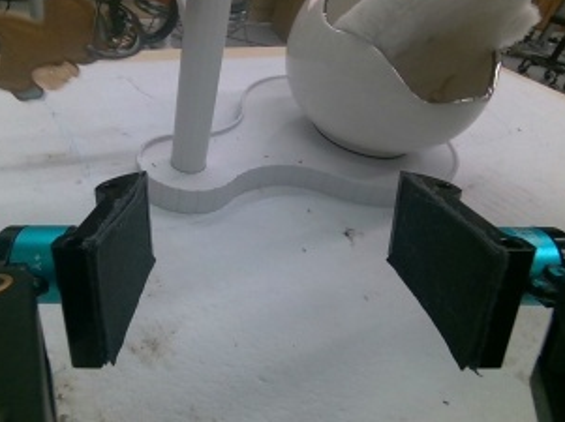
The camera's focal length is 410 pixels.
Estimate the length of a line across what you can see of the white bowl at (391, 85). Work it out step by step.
True span ≈ 12.4 cm
Edge pixels: (297, 16), (460, 130)
Span in pixels = √((460 − 297)² + (130 − 16)²) = 199 px
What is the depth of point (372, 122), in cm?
24.2
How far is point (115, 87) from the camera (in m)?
0.323
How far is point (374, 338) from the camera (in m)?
0.180
